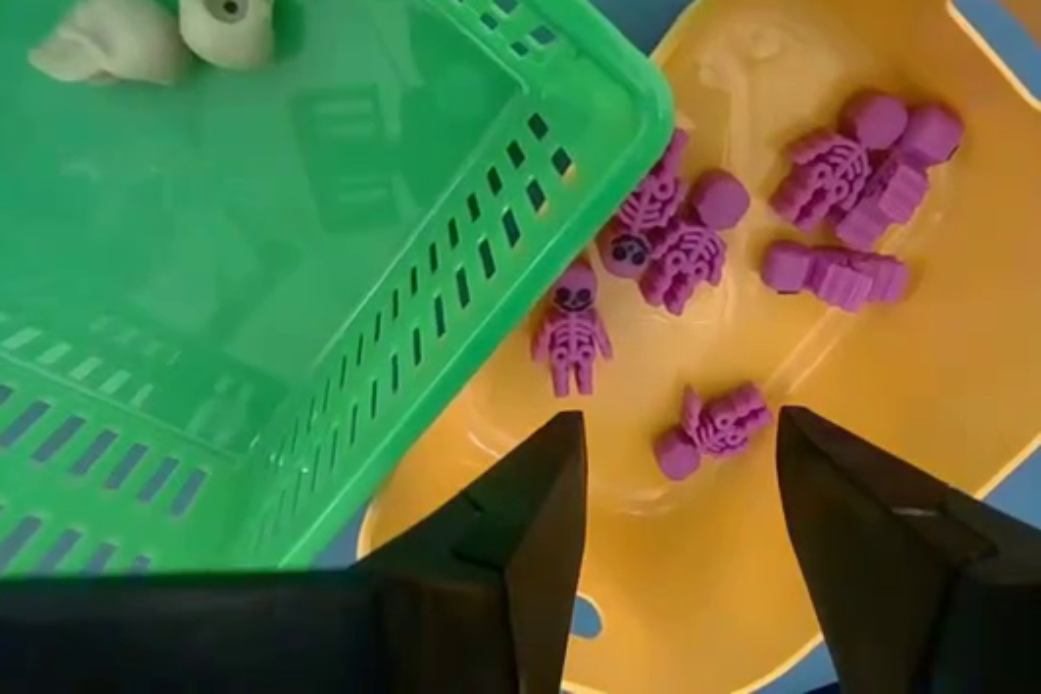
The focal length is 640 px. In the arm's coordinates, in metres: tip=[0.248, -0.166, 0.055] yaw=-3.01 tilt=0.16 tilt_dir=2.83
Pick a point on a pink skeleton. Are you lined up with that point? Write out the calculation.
Pink skeleton: at (571, 334)
Going straight down, the gripper lands at: (628, 318)
Gap right in the image ≈ -0.014 m
Gap up in the image ≈ 0.000 m
Image right, in the arm's axes = (cos(yaw), sin(yaw)) = (cos(-3.01), sin(-3.01)) = (-0.991, -0.131)
Image up, in the arm's axes = (-sin(yaw), cos(yaw)) = (0.131, -0.991)
Move = gap right × image right + gap up × image up = -0.014 × (-0.991, -0.131) + 0.000 × (0.131, -0.991) = (0.014, 0.002) m
Goal = tip + move = (0.248, -0.166) + (0.014, 0.002) = (0.262, -0.164) m
Distance to move = √(0.014² + 0.002²) = 0.014 m
Lined up (within 0.02 m)? 0.014 < 0.02, so yes
